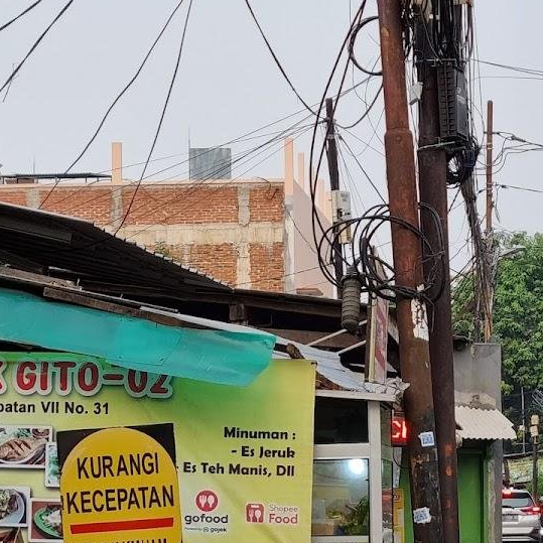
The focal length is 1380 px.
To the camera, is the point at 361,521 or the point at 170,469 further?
the point at 361,521

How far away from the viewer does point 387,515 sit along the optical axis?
11224 mm

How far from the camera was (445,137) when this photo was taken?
11.0 m

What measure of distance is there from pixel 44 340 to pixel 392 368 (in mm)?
7512

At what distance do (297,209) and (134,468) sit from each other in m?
35.8

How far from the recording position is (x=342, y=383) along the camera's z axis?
10.6 metres

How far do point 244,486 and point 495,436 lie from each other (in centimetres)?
962

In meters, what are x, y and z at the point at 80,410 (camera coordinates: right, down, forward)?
(-1.44, 1.04, 10.37)

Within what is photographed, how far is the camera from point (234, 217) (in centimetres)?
4140

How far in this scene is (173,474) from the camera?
301 inches

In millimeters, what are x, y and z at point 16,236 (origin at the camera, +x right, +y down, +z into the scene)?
(-2295, -318, 12406)

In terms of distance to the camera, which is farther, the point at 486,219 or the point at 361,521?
the point at 486,219

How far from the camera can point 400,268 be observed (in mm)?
10350

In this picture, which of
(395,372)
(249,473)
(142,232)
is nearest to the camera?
(249,473)

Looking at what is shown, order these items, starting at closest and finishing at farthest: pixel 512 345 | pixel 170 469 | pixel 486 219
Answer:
1. pixel 170 469
2. pixel 486 219
3. pixel 512 345

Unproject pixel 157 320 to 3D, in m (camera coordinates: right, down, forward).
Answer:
(-0.85, 0.37, 10.24)

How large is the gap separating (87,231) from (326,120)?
233 cm

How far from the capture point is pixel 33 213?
1179cm

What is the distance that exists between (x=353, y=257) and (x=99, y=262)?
13.3 feet

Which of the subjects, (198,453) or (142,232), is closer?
(198,453)

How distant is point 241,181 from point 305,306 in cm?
2665

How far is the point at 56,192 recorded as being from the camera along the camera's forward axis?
42327 millimetres

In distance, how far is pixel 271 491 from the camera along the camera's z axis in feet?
33.7
